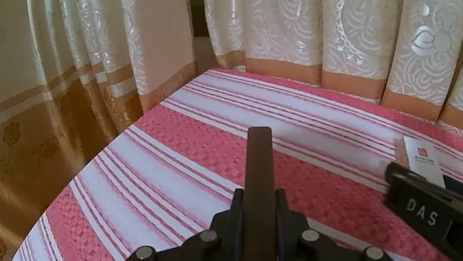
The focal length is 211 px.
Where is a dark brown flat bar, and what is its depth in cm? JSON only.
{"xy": [260, 169], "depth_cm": 11.6}
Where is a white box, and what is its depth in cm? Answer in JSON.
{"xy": [423, 158], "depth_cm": 15.4}
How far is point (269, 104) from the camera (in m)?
0.27
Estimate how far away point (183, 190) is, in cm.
17.4
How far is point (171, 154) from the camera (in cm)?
20.6
